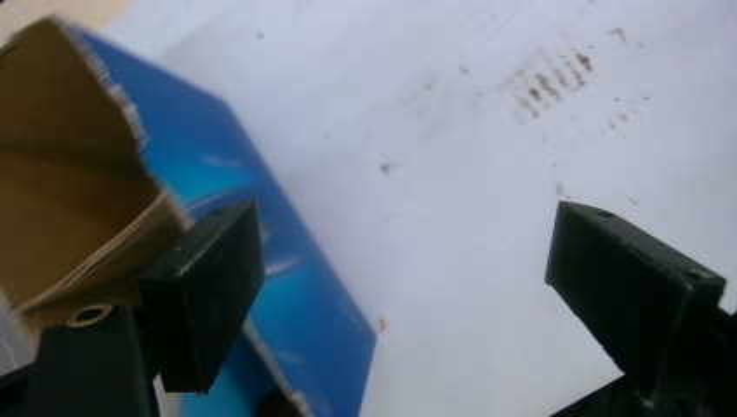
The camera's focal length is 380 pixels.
[request] Quick sanity check: the surface at (192, 362) more than 12 centimetres out from the camera?
1: No 2: Yes
[reply] 1
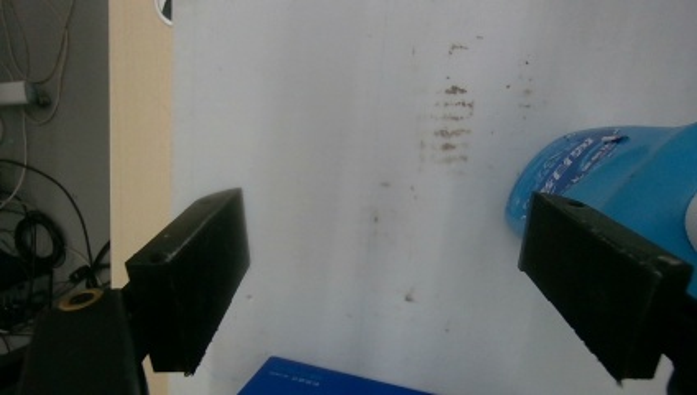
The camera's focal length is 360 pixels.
[request] Quick sanity check: the surface at (664, 83) more than 40 centimetres out from the camera?
1: No 2: Yes
[reply] 1
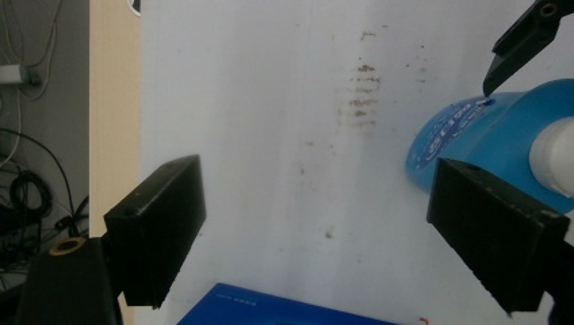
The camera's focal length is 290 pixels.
[request] Quick sanity check: the surface at (386, 175) more than 23 centimetres out from the camera?
1: No 2: Yes
[reply] 2
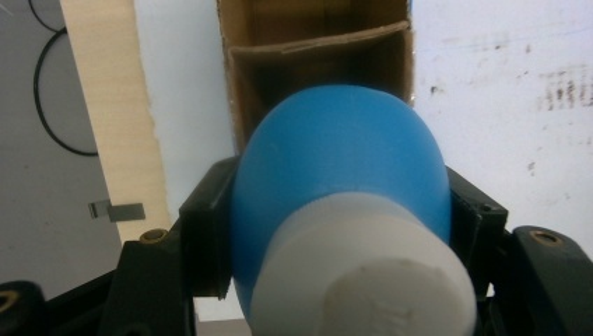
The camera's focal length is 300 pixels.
[request] Quick sanity check: the surface at (326, 161) more than 18 centimetres out from the camera?
1: Yes 2: No
[reply] 2
